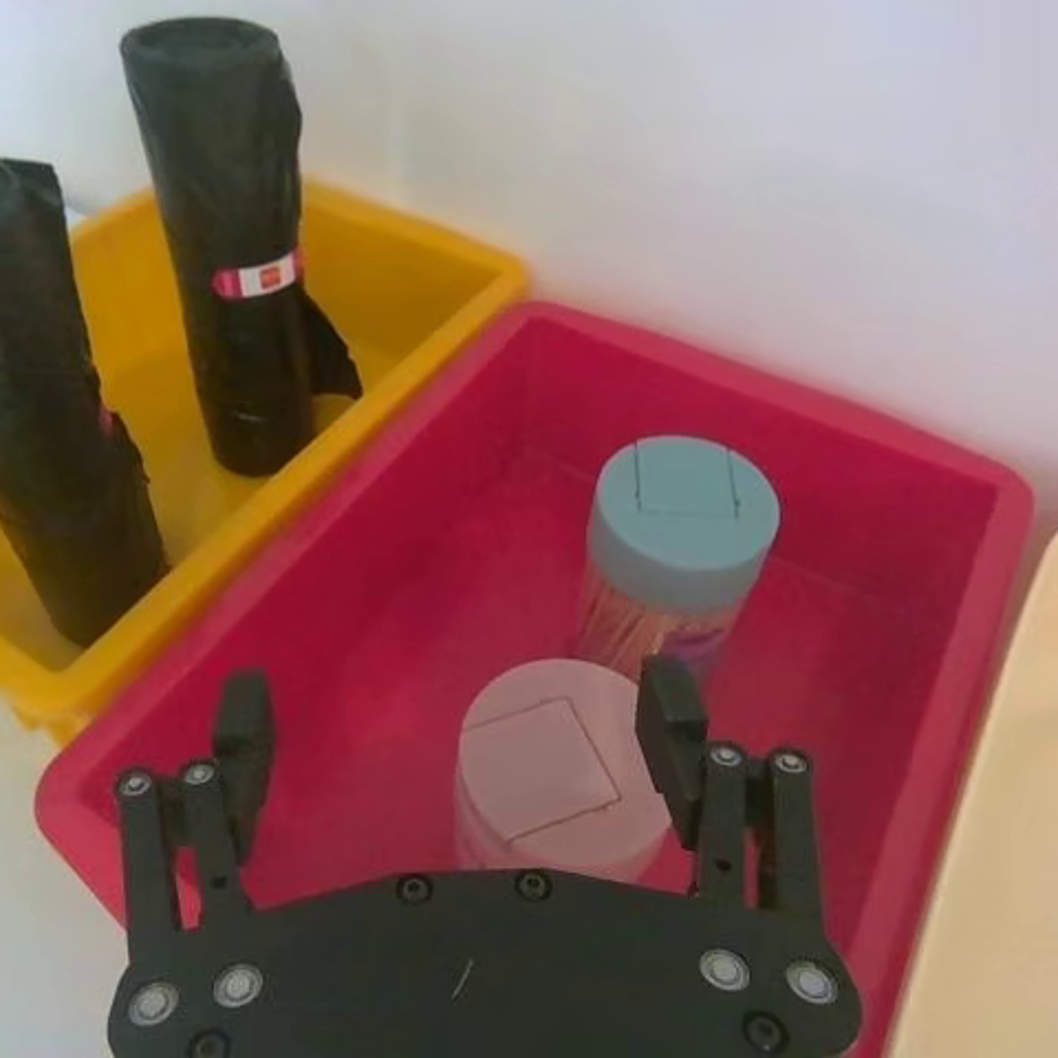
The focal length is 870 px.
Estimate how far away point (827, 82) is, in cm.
24.4
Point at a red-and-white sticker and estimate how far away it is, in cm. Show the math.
Location: (263, 278)
Opposite edges: (216, 290), (301, 267)
Size in pixels = sqrt((301 - 216)^2 + (290 - 267)^2) = 88 px
True size: about 3.0 cm
Depth = focal length * true size / size in pixels = 870 * 3.0 / 88 = 29.7 cm
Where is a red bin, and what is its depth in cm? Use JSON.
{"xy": [375, 554], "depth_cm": 28.3}
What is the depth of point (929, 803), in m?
0.188
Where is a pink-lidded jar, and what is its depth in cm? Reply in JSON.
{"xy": [563, 759], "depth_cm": 18.6}
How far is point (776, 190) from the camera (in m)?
0.273
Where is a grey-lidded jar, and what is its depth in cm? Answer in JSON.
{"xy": [682, 516], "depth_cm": 23.0}
